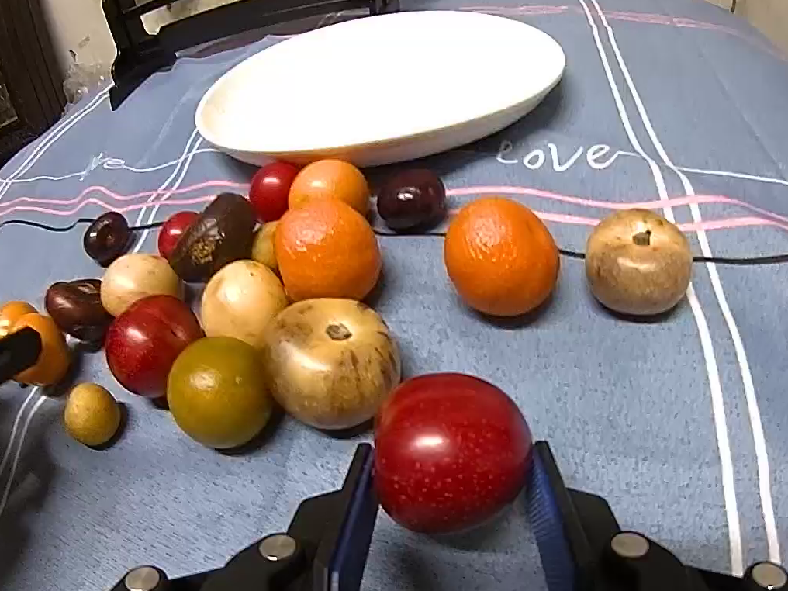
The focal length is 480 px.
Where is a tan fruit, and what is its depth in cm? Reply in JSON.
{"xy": [330, 352], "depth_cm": 13.8}
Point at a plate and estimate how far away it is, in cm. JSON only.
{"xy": [399, 86], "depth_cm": 30.7}
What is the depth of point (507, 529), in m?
0.131
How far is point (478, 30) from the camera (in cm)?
33.2
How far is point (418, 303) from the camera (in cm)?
18.7
